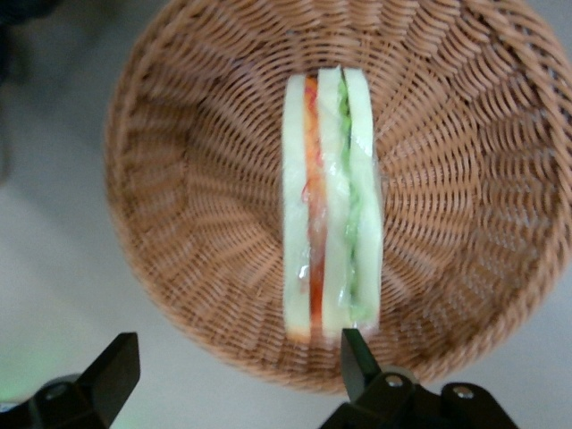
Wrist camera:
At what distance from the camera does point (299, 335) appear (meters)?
0.162 meters from the camera.
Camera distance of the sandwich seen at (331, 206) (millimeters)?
The depth is 175 millimeters.
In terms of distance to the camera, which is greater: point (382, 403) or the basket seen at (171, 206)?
It's the basket seen at (171, 206).
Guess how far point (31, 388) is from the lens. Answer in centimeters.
Maybe 42.7 centimeters.
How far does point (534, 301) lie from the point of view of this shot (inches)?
Maybe 8.4 inches.
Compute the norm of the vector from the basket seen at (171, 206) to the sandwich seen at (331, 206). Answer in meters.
I'd say 0.148 meters.
